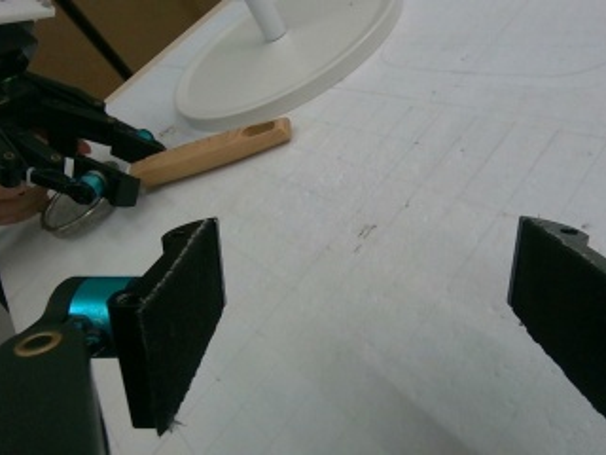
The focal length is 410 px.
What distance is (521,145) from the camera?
0.172 m

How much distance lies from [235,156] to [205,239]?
179 mm

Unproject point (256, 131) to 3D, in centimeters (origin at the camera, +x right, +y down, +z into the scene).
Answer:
(-2.9, -6.1, 26.3)

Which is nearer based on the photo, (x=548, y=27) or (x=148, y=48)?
(x=548, y=27)

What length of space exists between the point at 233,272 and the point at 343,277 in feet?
0.203

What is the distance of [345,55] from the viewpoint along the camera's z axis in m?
0.272

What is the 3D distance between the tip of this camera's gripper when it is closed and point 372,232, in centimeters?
7.2

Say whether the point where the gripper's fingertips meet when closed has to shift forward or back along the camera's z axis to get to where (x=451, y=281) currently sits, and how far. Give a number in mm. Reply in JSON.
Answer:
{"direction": "forward", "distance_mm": 38}

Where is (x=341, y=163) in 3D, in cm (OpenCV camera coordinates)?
(2.1, -3.4, 22.1)

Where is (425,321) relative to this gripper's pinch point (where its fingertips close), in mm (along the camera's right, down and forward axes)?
(29, 27, 33)

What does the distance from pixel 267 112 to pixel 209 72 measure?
11.8 cm

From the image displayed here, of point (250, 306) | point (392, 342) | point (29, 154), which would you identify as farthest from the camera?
point (29, 154)

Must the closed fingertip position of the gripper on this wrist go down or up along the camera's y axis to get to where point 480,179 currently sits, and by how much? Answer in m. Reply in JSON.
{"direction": "up", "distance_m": 0.027}

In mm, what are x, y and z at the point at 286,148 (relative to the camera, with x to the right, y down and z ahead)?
(-10, -49, 255)

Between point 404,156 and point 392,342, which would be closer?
point 392,342

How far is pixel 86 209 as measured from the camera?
323mm

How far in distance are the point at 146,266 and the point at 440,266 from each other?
0.557 ft

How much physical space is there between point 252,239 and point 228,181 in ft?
0.205

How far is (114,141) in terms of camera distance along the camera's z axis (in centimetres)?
30.0

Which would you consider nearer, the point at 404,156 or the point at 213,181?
the point at 404,156

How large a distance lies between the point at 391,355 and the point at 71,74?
6.176 feet

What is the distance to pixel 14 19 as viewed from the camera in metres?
0.250

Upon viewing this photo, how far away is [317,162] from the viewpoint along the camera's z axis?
0.232 meters

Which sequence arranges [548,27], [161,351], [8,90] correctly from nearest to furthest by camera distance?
[161,351] → [548,27] → [8,90]

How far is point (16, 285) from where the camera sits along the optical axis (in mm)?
308

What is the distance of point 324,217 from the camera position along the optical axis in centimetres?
20.2

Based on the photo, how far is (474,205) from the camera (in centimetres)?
16.5
